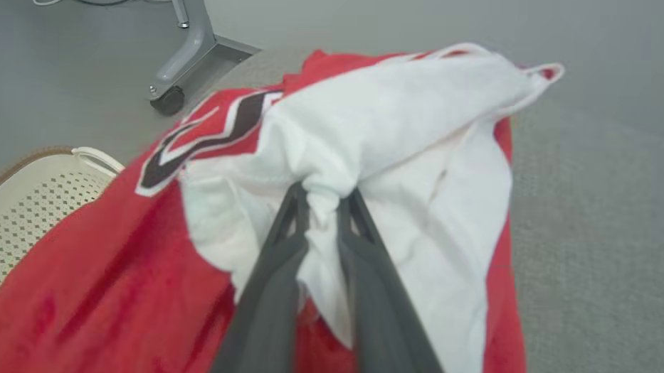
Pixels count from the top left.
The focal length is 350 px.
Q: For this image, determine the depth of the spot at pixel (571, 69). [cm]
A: 46.3
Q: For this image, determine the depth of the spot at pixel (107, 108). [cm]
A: 73.3
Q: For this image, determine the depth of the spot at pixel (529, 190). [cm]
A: 20.5
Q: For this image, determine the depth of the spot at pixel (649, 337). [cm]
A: 15.8
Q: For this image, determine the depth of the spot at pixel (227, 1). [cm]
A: 63.7
